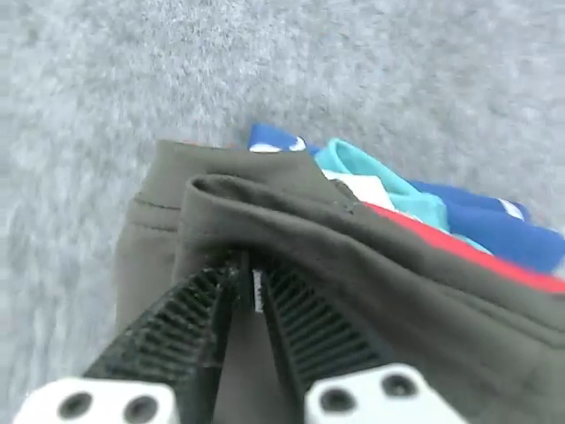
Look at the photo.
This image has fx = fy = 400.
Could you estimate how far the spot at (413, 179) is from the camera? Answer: It's about 21.6 cm away.
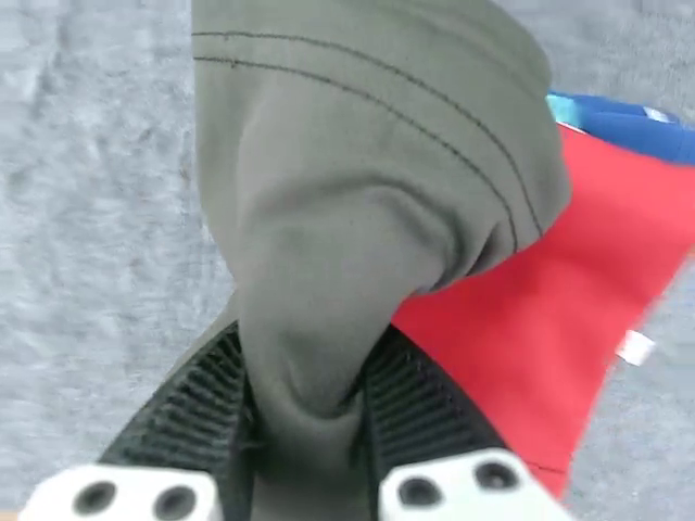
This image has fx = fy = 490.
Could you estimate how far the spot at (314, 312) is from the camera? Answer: It's about 10.2 cm away.
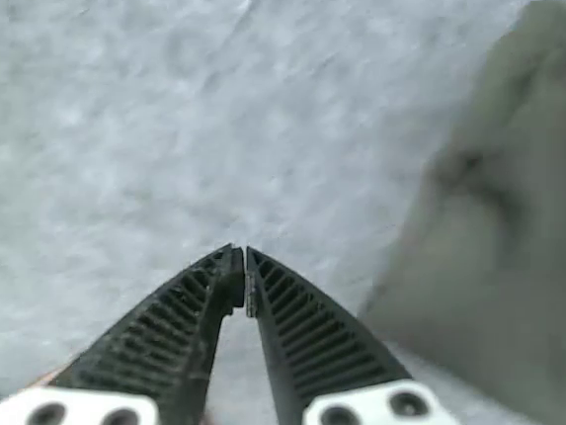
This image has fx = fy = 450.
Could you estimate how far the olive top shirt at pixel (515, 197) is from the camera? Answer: It's about 25.0 cm away.
